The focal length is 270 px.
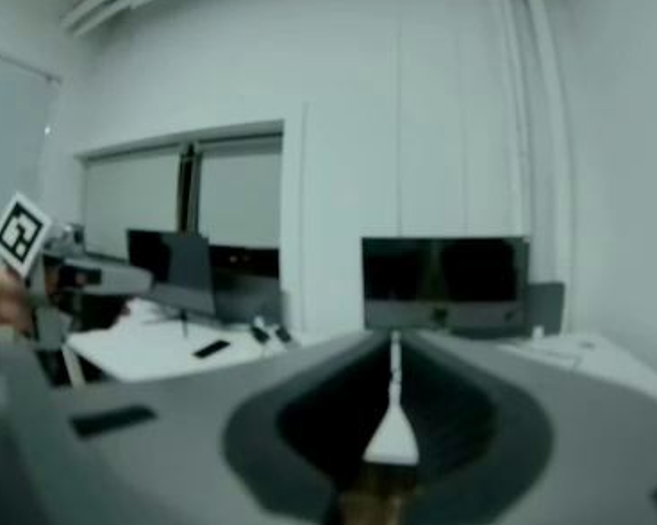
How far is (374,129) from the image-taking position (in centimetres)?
112.6

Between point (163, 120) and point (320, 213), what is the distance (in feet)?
4.075

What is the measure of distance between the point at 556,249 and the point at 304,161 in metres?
1.227

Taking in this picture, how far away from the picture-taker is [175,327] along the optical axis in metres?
1.320

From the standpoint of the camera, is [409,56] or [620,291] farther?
[409,56]

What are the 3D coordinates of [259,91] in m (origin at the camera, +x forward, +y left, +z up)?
(1.284, 0.411, 0.884)

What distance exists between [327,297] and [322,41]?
1.314 meters

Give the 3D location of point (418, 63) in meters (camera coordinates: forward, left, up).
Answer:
(1.008, -0.396, 0.944)

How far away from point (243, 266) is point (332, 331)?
655mm

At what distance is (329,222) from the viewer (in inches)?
49.33

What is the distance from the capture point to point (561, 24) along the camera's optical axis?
0.686m

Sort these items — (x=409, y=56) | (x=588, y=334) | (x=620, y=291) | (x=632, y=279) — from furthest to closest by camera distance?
(x=409, y=56) > (x=588, y=334) > (x=620, y=291) > (x=632, y=279)

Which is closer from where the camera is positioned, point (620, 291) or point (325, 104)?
point (620, 291)

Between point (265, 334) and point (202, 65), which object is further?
point (202, 65)

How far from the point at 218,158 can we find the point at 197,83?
48.8cm

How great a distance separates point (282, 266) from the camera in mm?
1332

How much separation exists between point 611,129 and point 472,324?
1003 mm

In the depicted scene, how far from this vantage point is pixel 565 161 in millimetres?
811

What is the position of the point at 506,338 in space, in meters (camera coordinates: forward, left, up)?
(0.968, -0.705, -0.348)

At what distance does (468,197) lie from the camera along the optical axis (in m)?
1.043

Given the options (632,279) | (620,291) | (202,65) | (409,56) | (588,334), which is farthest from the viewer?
(202,65)

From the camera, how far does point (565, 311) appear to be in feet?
2.939

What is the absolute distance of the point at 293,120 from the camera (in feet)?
3.994
